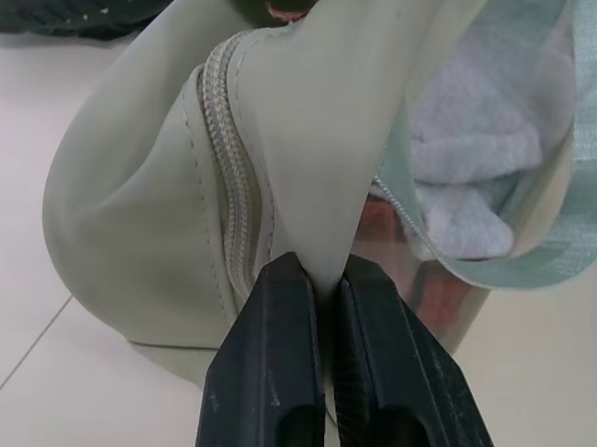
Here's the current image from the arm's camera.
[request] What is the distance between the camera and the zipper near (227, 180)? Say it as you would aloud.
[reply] Four inches
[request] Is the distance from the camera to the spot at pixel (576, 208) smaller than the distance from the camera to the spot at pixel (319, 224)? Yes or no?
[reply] No
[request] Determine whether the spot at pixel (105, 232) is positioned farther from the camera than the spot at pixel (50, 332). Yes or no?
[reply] No
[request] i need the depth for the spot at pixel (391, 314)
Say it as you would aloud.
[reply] Three inches
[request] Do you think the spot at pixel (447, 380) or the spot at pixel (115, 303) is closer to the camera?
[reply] The spot at pixel (447, 380)
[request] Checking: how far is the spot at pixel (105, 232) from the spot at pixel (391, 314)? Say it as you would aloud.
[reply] Three inches
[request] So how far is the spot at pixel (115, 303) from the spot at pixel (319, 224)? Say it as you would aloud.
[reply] Three inches
